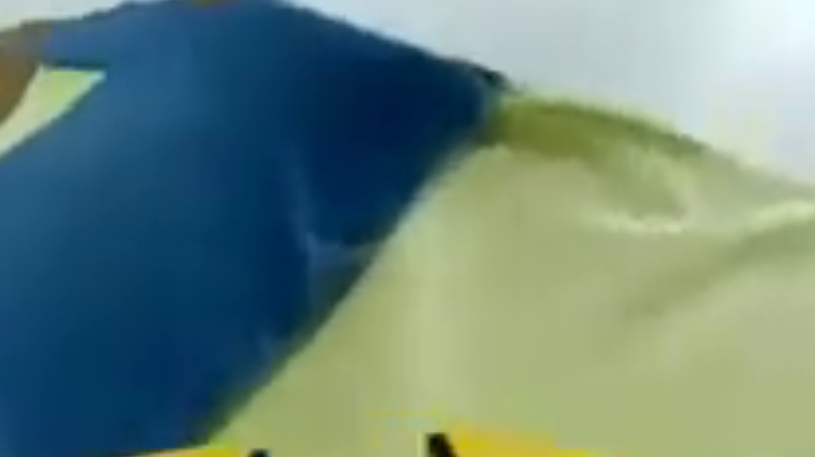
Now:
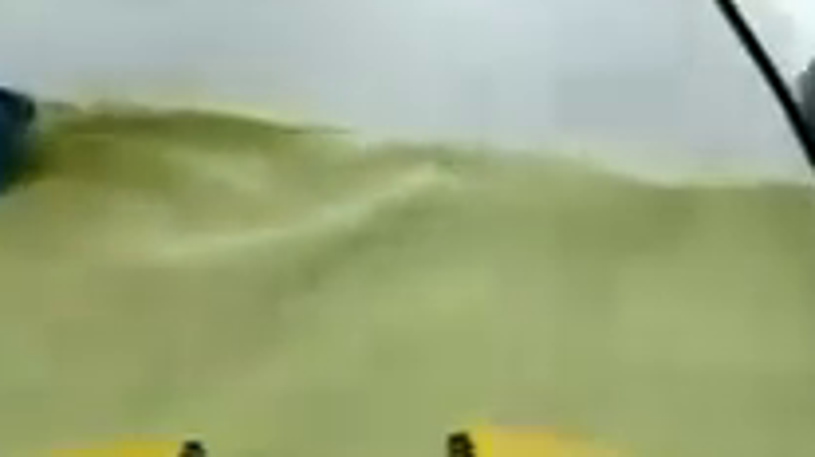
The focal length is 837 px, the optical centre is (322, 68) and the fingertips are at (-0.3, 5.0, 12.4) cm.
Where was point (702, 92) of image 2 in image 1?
out of view
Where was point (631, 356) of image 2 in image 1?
out of view
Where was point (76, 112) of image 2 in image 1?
[537, 94]
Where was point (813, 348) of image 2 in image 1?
out of view
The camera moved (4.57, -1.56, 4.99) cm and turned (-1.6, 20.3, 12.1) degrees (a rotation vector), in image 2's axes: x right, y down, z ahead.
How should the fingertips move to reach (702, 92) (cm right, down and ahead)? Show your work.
In image 1: out of view, so can't triangulate
Depth ≈ 27.4 cm
Right of the camera ≈ 13.4 cm
Down from the camera ≈ 0.8 cm
Offset = (right, down, depth) - fingertips = (13.4, 0.8, 27.4) - (-0.3, 5.0, 12.4) = (13.7, -4.2, 15.0) cm
Between the fingers? no
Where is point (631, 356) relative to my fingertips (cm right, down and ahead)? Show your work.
In image 1: out of view, so can't triangulate
Depth ≈ 18.1 cm
Right of the camera ≈ 7.4 cm
Down from the camera ≈ 6.8 cm
Offset = (right, down, depth) - fingertips = (7.4, 6.8, 18.1) - (-0.3, 5.0, 12.4) = (7.7, 1.8, 5.7) cm
Between the fingers? no
